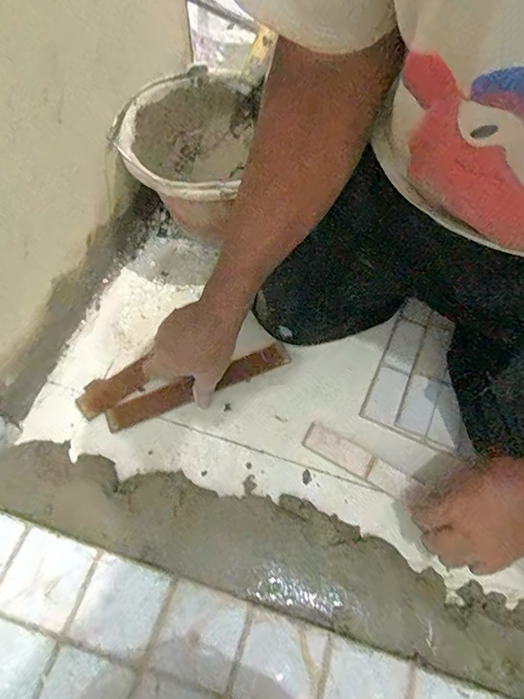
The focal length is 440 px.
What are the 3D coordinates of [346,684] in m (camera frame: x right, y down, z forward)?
(0.080, 0.320, 0.416)

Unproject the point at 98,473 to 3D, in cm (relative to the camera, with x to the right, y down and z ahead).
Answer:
(-19.4, 14.7, 51.7)

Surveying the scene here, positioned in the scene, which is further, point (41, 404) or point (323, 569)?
point (41, 404)

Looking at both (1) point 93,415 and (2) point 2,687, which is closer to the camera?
(2) point 2,687

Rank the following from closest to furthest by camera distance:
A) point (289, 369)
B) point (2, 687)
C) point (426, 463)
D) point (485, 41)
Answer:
1. point (485, 41)
2. point (2, 687)
3. point (426, 463)
4. point (289, 369)

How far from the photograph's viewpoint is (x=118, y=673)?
408 millimetres

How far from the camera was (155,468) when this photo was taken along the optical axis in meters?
0.524

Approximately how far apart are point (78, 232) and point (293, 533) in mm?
465

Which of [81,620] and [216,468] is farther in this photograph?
[216,468]

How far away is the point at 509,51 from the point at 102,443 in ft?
1.716

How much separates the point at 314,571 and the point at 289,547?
0.035 metres

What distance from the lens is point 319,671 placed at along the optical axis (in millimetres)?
421

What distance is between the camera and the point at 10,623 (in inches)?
16.75

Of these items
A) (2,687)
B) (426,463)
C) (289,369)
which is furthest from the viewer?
(289,369)

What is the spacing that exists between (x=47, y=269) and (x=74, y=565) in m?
0.344

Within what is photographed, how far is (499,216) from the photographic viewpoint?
1.116 feet

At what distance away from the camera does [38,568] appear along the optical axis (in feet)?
1.471

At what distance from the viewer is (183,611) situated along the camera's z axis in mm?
435

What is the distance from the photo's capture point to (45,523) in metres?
0.472

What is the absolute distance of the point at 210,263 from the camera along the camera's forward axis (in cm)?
66.3

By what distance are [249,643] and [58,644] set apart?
18.3cm

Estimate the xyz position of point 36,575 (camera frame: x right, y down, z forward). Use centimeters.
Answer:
(-23.0, 23.1, 44.5)

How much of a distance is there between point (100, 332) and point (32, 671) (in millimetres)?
386
